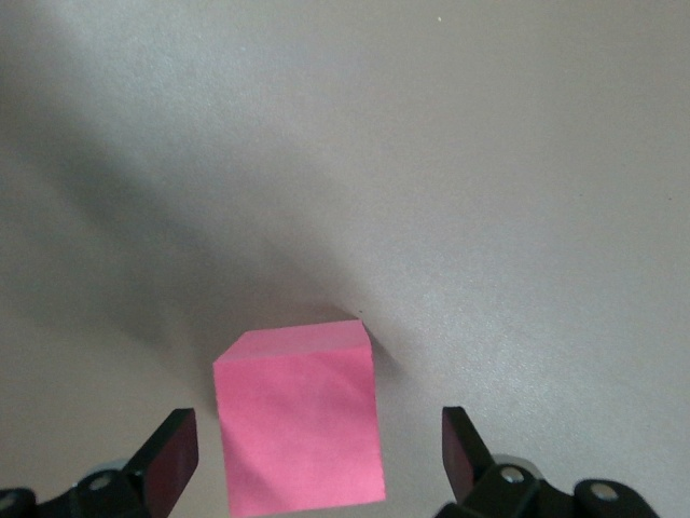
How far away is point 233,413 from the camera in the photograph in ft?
0.48

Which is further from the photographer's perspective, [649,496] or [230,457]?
[649,496]

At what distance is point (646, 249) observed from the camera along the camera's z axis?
0.21m

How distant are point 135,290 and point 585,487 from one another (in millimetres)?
202

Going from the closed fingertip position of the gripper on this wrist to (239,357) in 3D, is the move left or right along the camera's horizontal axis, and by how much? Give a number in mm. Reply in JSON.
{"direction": "left", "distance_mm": 28}

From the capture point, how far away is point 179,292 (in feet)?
0.69

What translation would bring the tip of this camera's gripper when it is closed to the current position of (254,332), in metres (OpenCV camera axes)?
(-0.035, -0.024, 0.041)

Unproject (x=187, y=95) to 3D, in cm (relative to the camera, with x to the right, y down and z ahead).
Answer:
(-8.1, -8.3, 20.9)

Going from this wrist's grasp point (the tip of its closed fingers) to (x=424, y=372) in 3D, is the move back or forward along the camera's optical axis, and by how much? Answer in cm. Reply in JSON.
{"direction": "forward", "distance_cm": 5.0}

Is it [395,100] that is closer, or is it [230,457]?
[230,457]

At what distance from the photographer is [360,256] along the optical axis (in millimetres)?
212

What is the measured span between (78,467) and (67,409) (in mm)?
30

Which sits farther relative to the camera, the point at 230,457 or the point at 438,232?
the point at 438,232

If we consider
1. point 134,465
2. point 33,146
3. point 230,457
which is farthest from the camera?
point 33,146

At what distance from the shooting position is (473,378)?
214 mm

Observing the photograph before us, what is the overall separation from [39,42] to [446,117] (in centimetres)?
20.8

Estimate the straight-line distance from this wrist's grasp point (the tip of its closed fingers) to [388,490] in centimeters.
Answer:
8.4

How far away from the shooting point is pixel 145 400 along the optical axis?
21.1cm

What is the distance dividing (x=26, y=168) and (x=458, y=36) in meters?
0.23

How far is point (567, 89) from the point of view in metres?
0.21

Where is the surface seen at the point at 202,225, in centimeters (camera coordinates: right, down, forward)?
(-7.3, -1.8, 21.0)

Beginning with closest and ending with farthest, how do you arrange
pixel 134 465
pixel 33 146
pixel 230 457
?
pixel 134 465 < pixel 230 457 < pixel 33 146

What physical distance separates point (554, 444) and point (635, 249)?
109mm

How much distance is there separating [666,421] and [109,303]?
11.60 inches

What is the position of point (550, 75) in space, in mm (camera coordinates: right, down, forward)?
(104, -95, 211)

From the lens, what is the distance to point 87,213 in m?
0.21

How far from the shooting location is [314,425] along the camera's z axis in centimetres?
14.9
